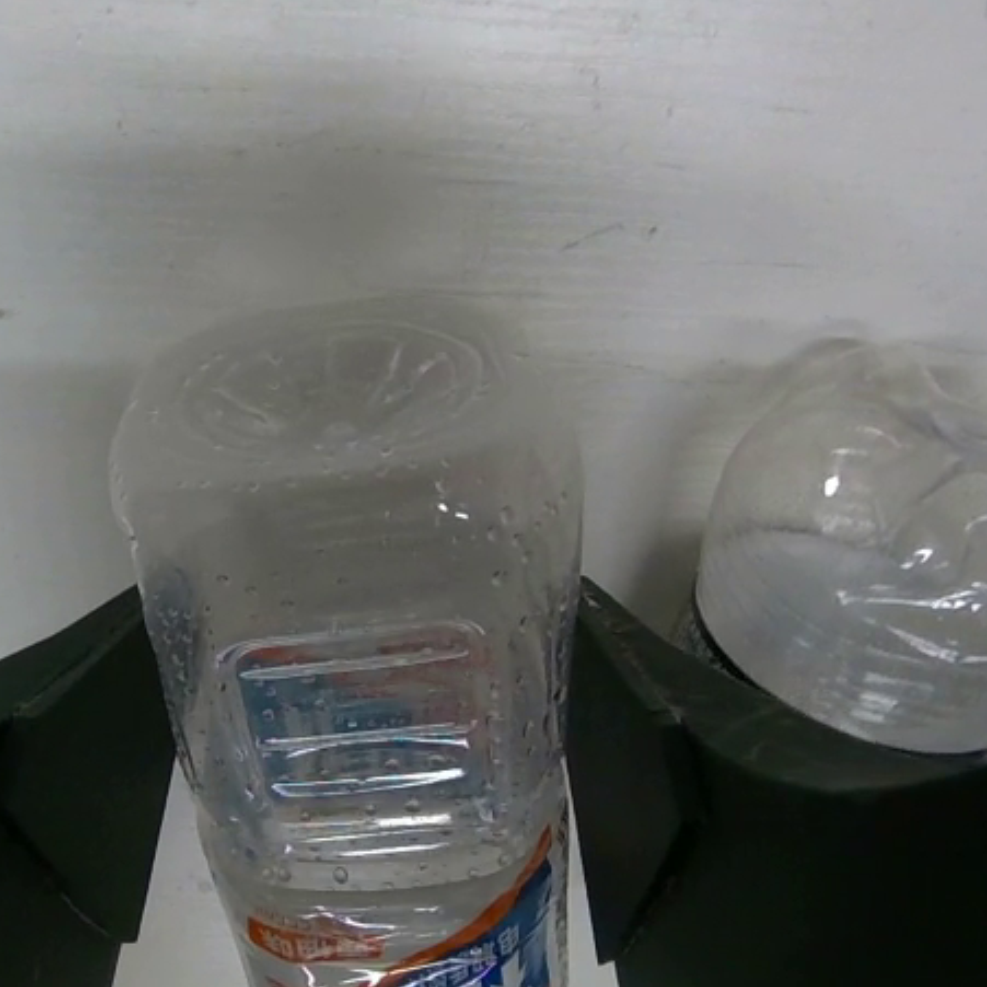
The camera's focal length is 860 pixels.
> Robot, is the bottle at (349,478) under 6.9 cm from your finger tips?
Yes
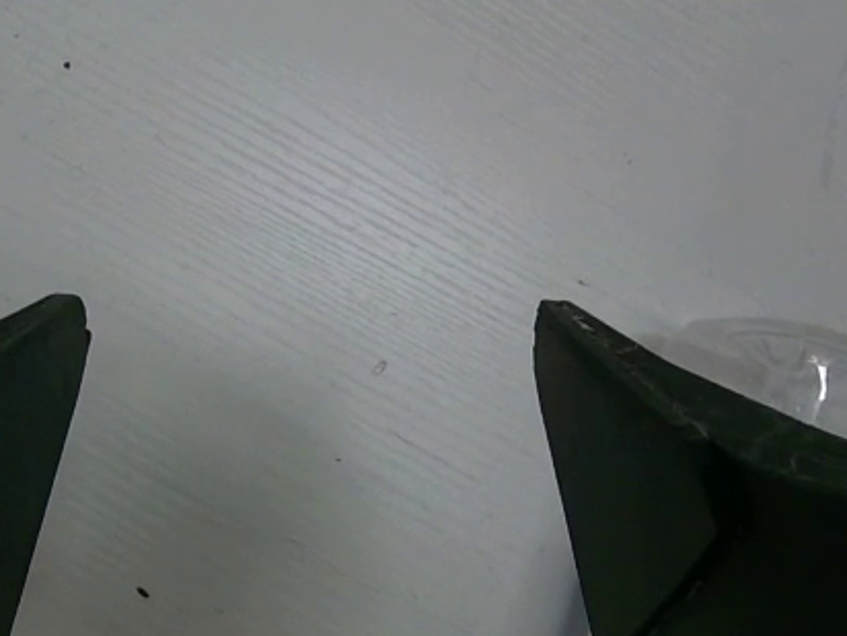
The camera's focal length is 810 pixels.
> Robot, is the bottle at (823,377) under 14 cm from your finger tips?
No
